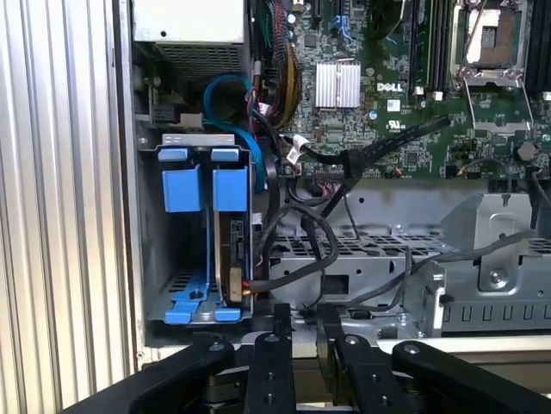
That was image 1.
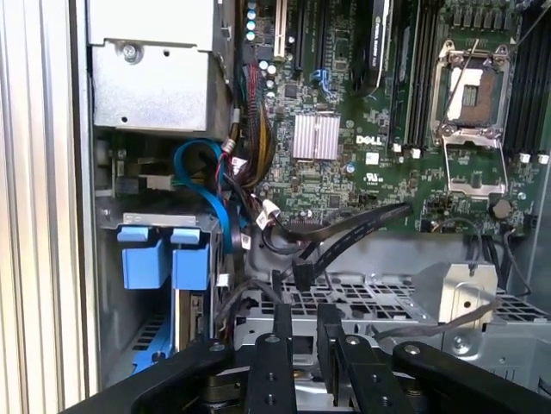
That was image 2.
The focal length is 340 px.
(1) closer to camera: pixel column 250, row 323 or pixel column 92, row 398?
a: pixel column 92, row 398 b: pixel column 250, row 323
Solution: a: pixel column 92, row 398
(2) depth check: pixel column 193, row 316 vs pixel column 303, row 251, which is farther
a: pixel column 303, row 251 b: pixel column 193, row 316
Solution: a: pixel column 303, row 251
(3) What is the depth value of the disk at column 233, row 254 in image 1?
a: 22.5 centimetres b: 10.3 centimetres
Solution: a: 22.5 centimetres
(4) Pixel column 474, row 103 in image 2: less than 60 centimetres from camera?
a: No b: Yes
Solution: b: Yes
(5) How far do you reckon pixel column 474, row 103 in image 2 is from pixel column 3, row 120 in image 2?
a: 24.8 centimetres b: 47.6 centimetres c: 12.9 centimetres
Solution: b: 47.6 centimetres
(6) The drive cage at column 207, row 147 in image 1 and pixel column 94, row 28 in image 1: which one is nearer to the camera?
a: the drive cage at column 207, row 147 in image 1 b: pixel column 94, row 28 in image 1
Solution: a: the drive cage at column 207, row 147 in image 1
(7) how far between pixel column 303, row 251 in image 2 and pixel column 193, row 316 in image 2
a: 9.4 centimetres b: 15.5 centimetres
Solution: b: 15.5 centimetres
